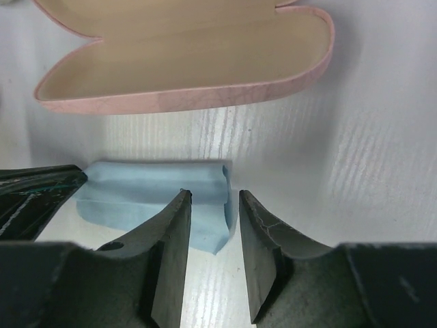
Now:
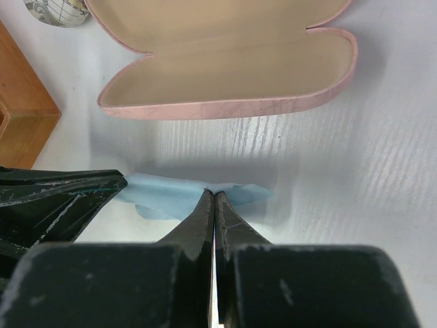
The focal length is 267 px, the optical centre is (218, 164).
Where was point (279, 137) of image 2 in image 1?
[250, 130]
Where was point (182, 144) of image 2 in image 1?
[142, 141]
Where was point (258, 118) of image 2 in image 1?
[226, 109]
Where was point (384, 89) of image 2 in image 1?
[360, 74]
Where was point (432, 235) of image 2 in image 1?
[410, 227]
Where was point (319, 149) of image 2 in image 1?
[293, 141]
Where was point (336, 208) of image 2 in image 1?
[313, 205]
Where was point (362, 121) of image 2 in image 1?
[338, 110]
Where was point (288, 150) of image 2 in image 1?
[260, 144]
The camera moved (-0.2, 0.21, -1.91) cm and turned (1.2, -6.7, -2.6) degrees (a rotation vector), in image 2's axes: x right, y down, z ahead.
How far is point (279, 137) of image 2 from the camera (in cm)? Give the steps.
In image 1: (250, 130)
Lens distortion: small
Corrected for the turn = (250, 130) rotated by (-1.2, 6.7, 2.6) degrees = (284, 137)
Shift in x = 284 - 279 = 5 px, too small to triangulate
Estimated depth ≈ 17.4 cm
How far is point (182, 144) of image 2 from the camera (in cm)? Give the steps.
In image 1: (142, 141)
Lens distortion: small
Corrected for the turn = (142, 141) rotated by (-1.2, 6.7, 2.6) degrees = (176, 145)
Shift in x = 176 - 182 = -6 px, too small to triangulate
Estimated depth ≈ 21.1 cm
